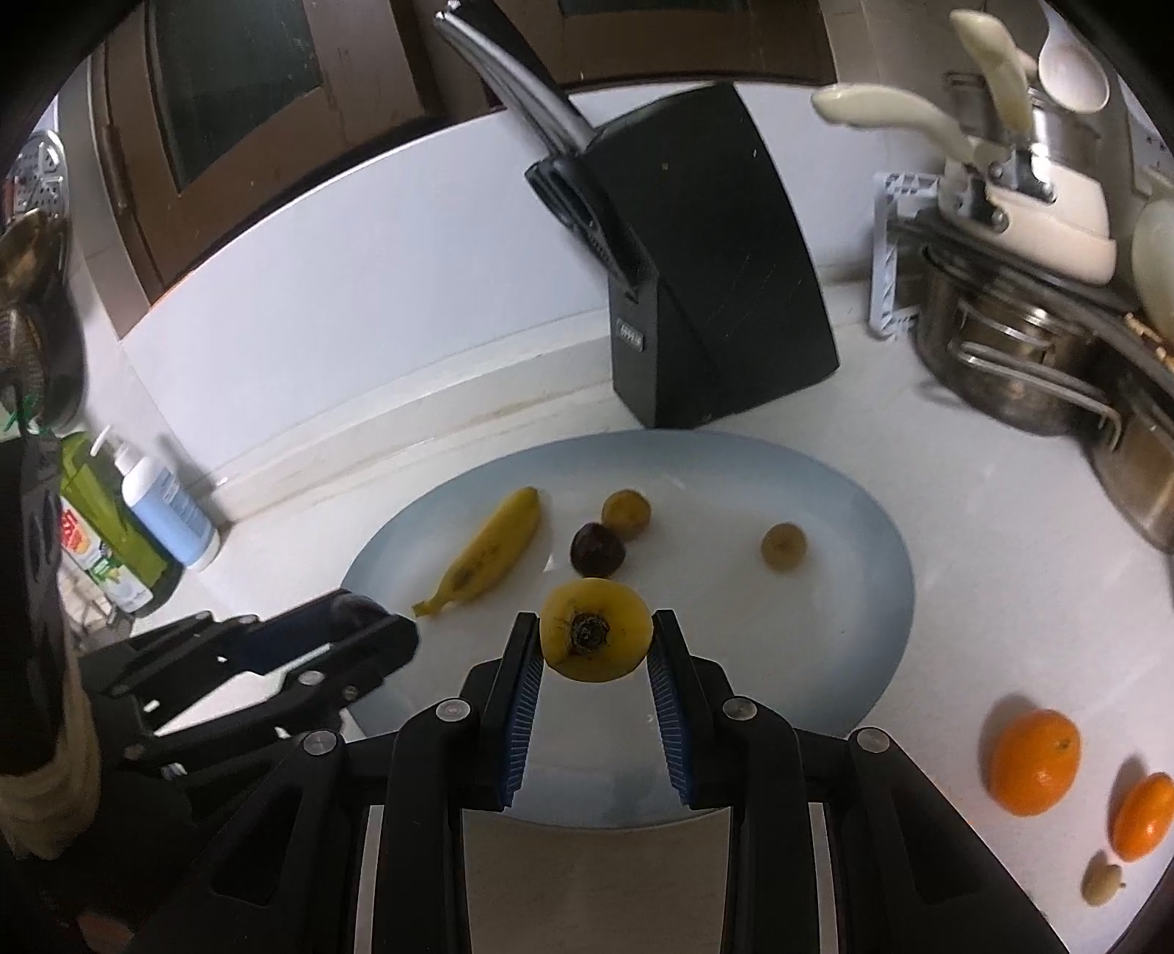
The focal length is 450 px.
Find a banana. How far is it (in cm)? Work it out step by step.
Pixel: (507, 531)
Edges: (467, 545), (503, 575)
Size in pixels = √((503 − 467)² + (575 − 545)²) = 47 px
Real size ≈ 2.5 cm
Distance from the camera = focal length × real size / size in pixels = 450 × 2.5 / 47 = 23.9 cm
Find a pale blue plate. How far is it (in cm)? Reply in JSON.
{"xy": [813, 641], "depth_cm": 18.2}
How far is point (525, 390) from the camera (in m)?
0.374
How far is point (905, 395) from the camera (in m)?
0.295
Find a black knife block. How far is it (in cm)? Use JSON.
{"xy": [719, 329], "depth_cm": 26.3}
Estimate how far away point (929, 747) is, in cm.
13.4
